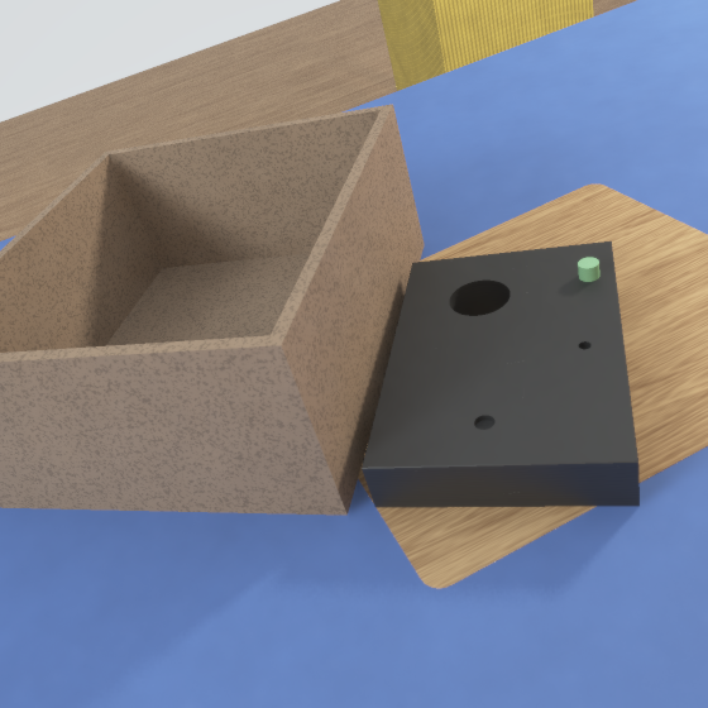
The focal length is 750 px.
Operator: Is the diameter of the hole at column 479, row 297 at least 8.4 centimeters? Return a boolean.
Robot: false
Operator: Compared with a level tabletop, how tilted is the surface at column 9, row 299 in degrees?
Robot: 90
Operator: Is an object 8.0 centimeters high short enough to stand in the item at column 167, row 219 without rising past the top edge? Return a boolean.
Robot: true
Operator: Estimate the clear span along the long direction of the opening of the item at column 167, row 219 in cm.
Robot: 28.9
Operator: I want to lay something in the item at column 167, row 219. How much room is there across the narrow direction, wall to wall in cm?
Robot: 25.8
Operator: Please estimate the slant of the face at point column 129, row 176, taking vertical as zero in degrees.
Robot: 0
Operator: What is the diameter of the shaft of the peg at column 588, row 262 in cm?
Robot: 1.4
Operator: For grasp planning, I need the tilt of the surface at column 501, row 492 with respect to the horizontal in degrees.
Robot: 90
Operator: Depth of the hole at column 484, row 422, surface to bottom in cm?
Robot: 0.4
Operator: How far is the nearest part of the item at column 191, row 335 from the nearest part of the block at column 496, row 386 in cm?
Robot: 1.0
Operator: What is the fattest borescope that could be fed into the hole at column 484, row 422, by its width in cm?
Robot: 1.2
